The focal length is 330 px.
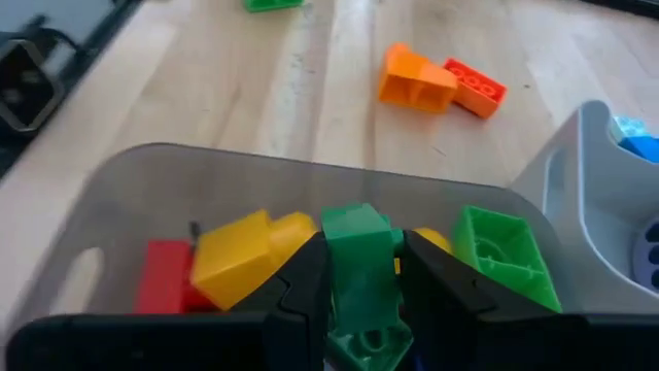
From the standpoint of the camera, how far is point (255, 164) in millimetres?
144

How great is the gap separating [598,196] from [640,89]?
254 millimetres

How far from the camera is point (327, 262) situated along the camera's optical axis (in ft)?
0.275

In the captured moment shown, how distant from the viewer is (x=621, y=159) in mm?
240

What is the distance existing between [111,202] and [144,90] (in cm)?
16.5

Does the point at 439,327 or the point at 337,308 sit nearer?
the point at 439,327

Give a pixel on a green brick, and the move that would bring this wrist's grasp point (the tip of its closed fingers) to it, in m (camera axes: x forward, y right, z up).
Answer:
(359,270), offset (-0.016, -0.003, -0.005)

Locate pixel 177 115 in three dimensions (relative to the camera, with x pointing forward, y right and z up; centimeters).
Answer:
(25.1, -11.6, 5.4)

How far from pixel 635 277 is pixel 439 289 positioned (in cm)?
26.5

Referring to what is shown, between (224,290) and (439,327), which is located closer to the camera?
(439,327)

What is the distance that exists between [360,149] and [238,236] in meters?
0.142

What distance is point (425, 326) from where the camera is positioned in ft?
0.256

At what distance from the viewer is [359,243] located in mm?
92

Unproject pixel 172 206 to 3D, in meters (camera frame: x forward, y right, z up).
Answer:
(0.154, -0.074, -0.009)

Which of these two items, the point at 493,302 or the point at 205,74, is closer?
the point at 493,302

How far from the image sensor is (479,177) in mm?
275

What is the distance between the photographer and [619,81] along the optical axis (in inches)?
16.11

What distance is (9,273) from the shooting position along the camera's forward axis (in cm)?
17.3
